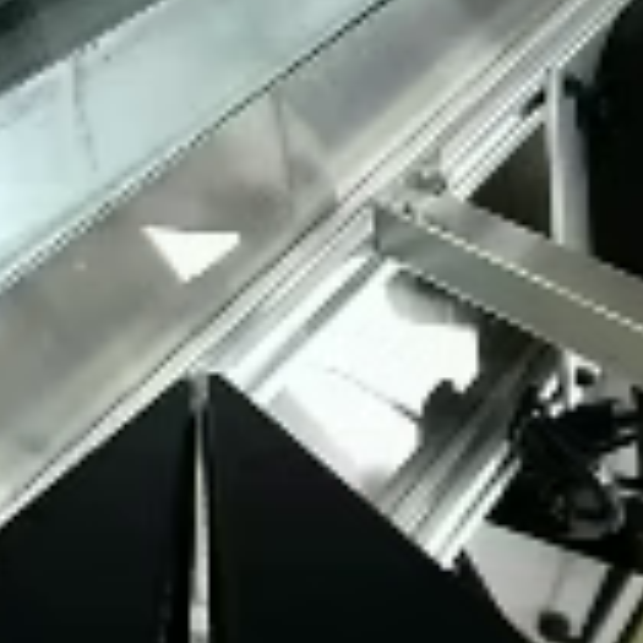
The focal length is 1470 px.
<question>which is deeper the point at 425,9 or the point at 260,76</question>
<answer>point at 425,9</answer>
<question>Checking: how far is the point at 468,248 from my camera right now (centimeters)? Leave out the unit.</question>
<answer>42</answer>
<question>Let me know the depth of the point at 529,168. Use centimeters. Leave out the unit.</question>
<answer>54</answer>
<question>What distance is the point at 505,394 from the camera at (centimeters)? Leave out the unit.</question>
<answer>58</answer>
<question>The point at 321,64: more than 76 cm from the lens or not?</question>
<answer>no</answer>
